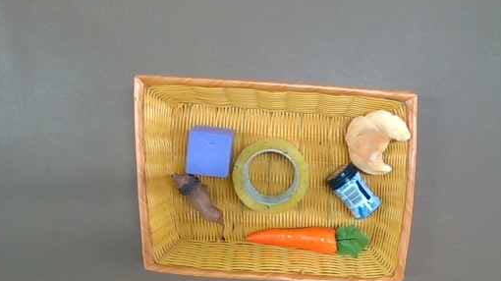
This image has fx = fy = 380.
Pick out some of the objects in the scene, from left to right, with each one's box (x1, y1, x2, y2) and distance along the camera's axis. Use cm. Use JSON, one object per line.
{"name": "blue block", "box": [186, 126, 235, 178], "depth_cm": 52.3}
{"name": "yellow tape roll", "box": [232, 139, 309, 213], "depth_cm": 55.7}
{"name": "orange carrot", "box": [248, 227, 337, 253], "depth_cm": 57.9}
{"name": "blue can", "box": [327, 163, 381, 219], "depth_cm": 55.9}

